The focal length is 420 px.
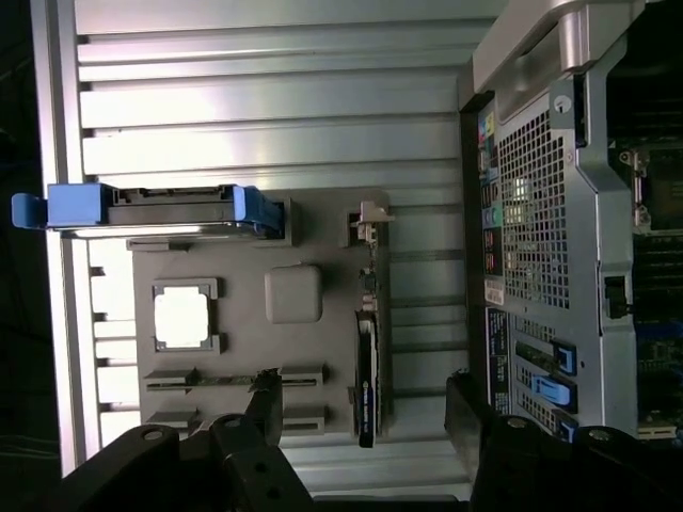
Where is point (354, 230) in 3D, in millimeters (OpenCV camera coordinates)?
(11, -23, 322)

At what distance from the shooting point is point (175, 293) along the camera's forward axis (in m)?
0.34

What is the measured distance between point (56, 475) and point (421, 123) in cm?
143.5

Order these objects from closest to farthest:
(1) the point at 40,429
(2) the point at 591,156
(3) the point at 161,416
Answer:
1. (2) the point at 591,156
2. (3) the point at 161,416
3. (1) the point at 40,429

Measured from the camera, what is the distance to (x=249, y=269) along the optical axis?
0.36 meters

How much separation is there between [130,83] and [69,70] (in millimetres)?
55

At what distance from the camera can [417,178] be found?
0.36m

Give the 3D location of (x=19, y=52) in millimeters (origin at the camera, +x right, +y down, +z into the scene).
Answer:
(-919, -597, 1192)

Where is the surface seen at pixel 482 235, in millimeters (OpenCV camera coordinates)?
(117, -21, 345)

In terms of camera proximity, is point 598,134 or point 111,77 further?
point 111,77

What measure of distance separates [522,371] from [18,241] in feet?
4.49

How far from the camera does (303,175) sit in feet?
1.19

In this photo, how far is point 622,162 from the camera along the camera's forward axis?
1.120ft

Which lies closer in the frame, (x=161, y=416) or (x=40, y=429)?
(x=161, y=416)

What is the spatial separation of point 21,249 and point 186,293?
1148 mm

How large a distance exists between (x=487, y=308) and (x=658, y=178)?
0.18 metres

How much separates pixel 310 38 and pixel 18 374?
133.6 cm

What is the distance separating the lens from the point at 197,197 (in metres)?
0.21

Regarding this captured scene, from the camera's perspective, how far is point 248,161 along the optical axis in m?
0.36

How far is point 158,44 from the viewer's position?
0.36m

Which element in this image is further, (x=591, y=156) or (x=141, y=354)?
(x=141, y=354)

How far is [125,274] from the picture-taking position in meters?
0.36

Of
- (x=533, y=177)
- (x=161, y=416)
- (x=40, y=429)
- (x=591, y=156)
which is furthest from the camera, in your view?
(x=40, y=429)
